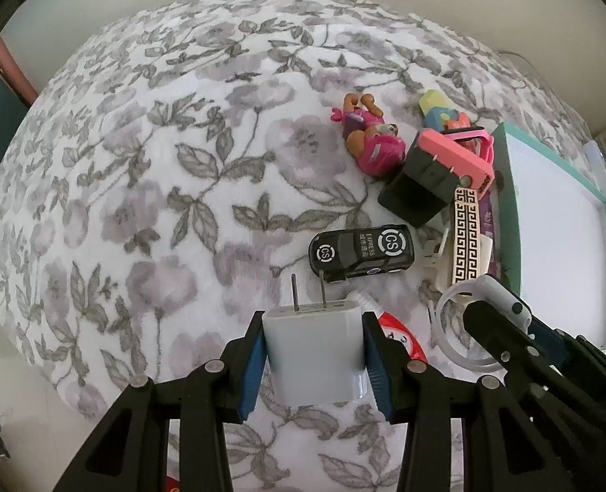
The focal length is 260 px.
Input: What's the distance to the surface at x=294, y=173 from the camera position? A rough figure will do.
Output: Somewhere near 0.20 m.
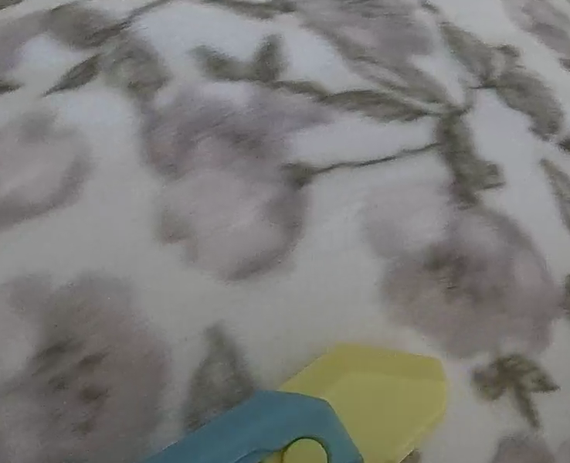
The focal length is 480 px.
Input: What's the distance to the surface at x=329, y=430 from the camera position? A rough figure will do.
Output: Somewhere near 0.10 m.
